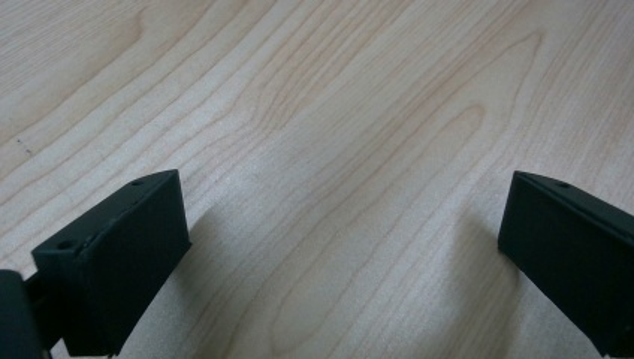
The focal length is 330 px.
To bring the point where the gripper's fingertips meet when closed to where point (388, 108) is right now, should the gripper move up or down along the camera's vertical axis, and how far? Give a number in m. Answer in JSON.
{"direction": "up", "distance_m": 0.033}

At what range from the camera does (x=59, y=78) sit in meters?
0.123

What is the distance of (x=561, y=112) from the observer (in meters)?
0.116

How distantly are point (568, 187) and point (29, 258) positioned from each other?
0.478 ft

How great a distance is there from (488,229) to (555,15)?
105 millimetres

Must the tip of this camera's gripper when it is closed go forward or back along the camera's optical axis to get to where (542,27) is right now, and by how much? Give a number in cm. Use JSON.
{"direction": "forward", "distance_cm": 2.0}

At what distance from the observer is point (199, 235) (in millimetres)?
99

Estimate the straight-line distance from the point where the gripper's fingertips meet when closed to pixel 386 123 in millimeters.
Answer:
31

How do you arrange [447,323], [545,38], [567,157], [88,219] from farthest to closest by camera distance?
[545,38] > [567,157] > [447,323] > [88,219]

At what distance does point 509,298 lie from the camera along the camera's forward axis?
90mm

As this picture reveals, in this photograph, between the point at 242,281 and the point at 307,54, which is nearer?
the point at 242,281

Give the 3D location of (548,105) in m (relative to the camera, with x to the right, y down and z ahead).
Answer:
(0.084, -0.027, 0.117)

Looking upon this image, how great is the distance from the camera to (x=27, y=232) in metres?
0.099

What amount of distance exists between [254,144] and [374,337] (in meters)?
0.070

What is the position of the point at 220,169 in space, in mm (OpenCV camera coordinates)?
(-32, -3, 108)

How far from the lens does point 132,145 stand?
0.112 meters

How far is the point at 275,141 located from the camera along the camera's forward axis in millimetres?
112

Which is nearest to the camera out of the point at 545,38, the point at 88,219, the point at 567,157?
the point at 88,219

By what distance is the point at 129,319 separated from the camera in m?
0.063

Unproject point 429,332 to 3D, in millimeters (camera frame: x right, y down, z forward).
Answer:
(30, 41, 87)

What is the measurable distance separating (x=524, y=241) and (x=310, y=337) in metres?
0.059

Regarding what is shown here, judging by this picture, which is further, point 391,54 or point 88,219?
point 391,54

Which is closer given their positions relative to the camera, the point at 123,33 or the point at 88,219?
the point at 88,219

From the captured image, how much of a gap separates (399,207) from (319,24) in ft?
0.273

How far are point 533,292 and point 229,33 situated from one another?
0.457ft

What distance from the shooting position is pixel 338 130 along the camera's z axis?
0.371 feet

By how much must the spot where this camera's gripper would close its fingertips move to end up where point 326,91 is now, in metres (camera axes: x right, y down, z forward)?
(-0.006, -0.040, 0.006)
